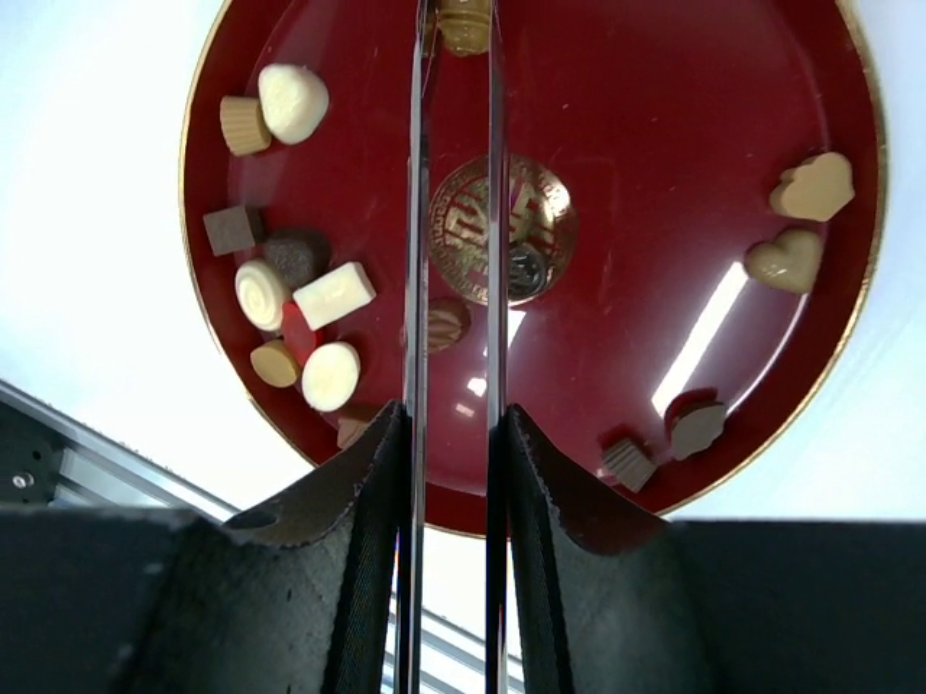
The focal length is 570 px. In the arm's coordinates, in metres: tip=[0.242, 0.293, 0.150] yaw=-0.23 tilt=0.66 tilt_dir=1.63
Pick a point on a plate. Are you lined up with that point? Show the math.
Plate: at (660, 116)
Going straight down, the gripper lands at: (517, 319)
Offset right in the image ≈ 0.058 m
Offset up in the image ≈ 0.092 m
Image right, in the arm's axes = (cos(yaw), sin(yaw)) = (cos(-0.23), sin(-0.23)) = (0.974, -0.228)
Image up, in the arm's axes = (-sin(yaw), cos(yaw)) = (0.228, 0.974)
Move = offset right × image right + offset up × image up = 0.058 × (0.974, -0.228) + 0.092 × (0.228, 0.974) = (0.077, 0.076) m
Goal = tip + move = (0.242, 0.293) + (0.077, 0.076) = (0.319, 0.369) m
Distance to move = √(0.077² + 0.076²) = 0.108 m
Lined up (within 0.02 m)? 0.108 ≥ 0.02, so no
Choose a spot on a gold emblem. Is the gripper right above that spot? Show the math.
Gold emblem: at (541, 223)
Going straight down, the gripper lands at: (517, 319)
Offset right in the image ≈ 0.010 m
Offset up in the image ≈ 0.046 m
Image right, in the arm's axes = (cos(yaw), sin(yaw)) = (cos(-0.23), sin(-0.23)) = (0.974, -0.228)
Image up, in the arm's axes = (-sin(yaw), cos(yaw)) = (0.228, 0.974)
Move = offset right × image right + offset up × image up = 0.010 × (0.974, -0.228) + 0.046 × (0.228, 0.974) = (0.020, 0.043) m
Goal = tip + move = (0.242, 0.293) + (0.020, 0.043) = (0.262, 0.336) m
Distance to move = √(0.020² + 0.043²) = 0.047 m
Lined up (within 0.02 m)? 0.047 ≥ 0.02, so no
